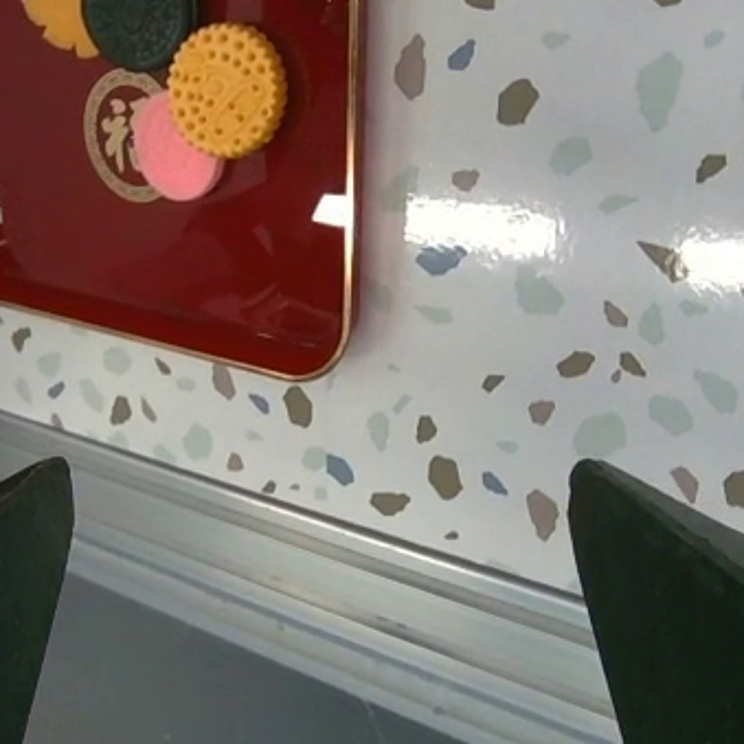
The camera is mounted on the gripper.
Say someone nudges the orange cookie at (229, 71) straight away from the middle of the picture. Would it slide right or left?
left
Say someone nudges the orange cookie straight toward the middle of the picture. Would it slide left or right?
right
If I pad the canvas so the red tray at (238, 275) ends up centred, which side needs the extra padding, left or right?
left
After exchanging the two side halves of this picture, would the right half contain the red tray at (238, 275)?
yes
